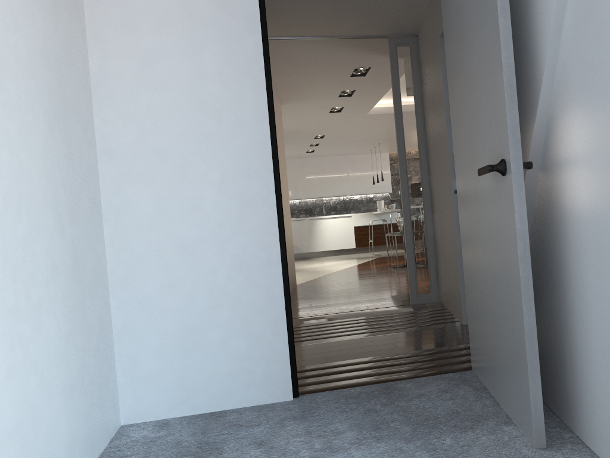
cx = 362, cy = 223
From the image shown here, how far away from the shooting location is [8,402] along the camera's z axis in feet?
4.50

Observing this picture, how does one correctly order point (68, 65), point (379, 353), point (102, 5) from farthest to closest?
point (379, 353) → point (102, 5) → point (68, 65)

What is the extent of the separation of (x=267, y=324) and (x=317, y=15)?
2.80 meters

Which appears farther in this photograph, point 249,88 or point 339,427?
point 249,88

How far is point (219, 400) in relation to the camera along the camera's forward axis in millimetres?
2419

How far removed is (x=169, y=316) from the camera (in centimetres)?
238

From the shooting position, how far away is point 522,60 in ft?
6.34

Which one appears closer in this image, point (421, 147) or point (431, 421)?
point (431, 421)

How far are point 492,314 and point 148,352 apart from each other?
1530 millimetres

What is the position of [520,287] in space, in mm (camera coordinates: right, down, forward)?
(534, 214, 1770)

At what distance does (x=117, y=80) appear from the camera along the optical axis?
2349mm

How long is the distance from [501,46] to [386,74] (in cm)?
456

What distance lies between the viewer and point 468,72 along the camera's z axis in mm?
2242

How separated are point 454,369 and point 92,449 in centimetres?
169

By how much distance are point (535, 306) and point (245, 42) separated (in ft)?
5.78

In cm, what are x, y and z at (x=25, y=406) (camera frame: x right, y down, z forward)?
(-94, 51, 146)

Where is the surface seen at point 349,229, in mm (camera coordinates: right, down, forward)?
(-314, 151, 12972)

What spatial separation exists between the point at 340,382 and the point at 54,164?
1.65m

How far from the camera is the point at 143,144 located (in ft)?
7.77

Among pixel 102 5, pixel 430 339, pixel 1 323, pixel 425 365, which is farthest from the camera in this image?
pixel 430 339

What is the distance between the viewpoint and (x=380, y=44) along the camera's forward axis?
16.6ft

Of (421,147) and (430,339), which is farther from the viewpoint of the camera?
(421,147)

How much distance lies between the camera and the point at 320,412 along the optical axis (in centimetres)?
228
